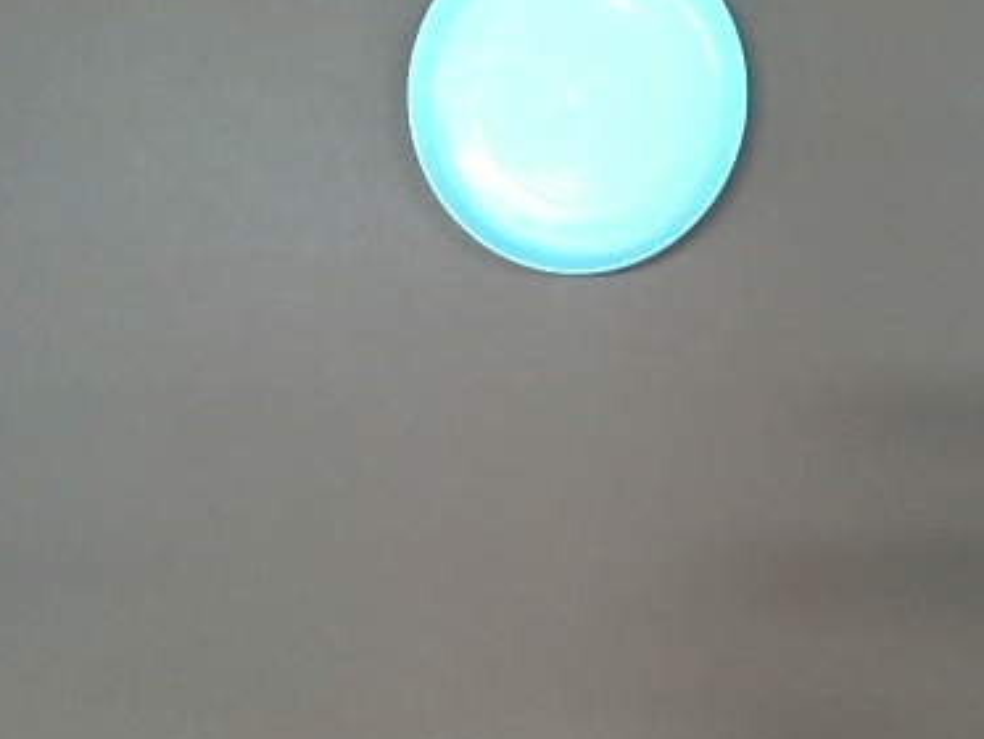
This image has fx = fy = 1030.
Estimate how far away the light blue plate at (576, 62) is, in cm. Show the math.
Actual size ≈ 18.4 cm
Edges: (410, 95), (747, 95)
Size in pixels = 747 - 410 = 337 px
Distance from the camera = focal length · actual size / size in pixels = 1030 · 18.4 / 337 = 56.2 cm
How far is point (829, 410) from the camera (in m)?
0.596
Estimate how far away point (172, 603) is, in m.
0.646
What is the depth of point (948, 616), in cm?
61.8
